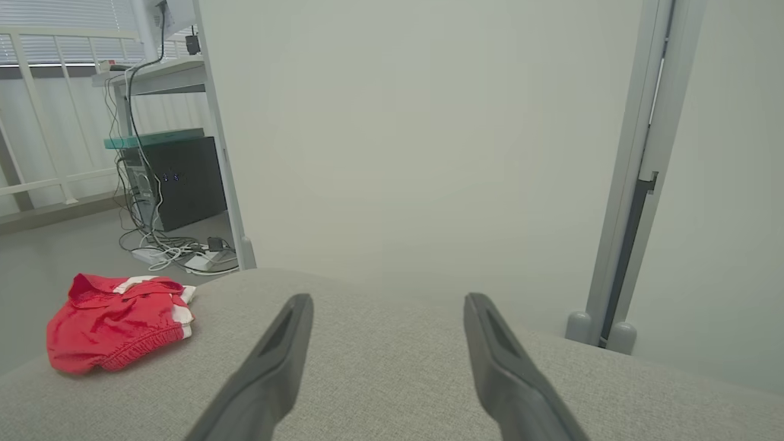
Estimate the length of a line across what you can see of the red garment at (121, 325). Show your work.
Physical span ≈ 17.4 cm
Endpoints: (48, 323), (192, 328)
Apparent span = √((192 − 48)² + (328 − 323)²) = 144 px
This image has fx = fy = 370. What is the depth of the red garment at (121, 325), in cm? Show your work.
Depth = focal length × physical span ÷ apparent span = 370 × 17.4 ÷ 144 = 44.7 cm
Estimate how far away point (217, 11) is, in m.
0.918
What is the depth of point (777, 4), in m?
0.420
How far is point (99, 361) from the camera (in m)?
0.375
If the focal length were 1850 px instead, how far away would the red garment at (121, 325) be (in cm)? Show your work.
Depth = focal length × physical span ÷ apparent span = 1850 × 17.4 ÷ 144 = 223.5 cm
